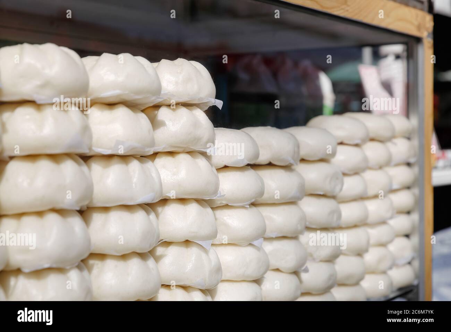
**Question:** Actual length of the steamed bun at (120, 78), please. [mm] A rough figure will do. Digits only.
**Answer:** 100

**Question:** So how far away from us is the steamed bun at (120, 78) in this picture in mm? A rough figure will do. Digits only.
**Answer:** 1122

